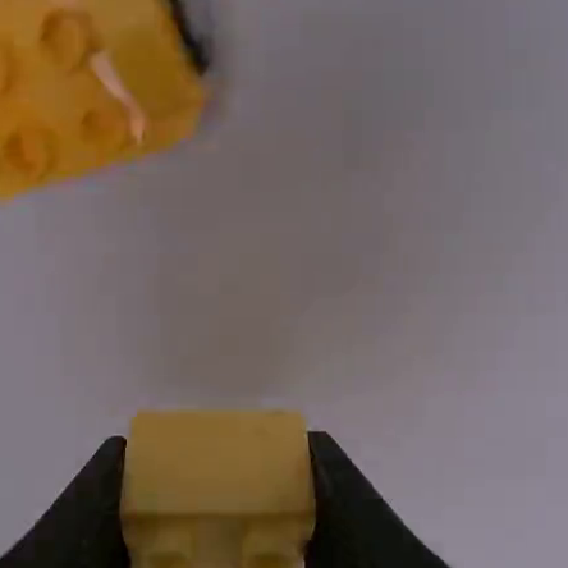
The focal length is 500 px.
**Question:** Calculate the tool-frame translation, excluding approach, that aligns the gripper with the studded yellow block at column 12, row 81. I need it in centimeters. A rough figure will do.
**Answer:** The gripper should go 4 centimeters to the left and 7 centimeters up.

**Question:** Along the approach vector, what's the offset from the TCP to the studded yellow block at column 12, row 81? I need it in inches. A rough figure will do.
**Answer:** 1 inch.

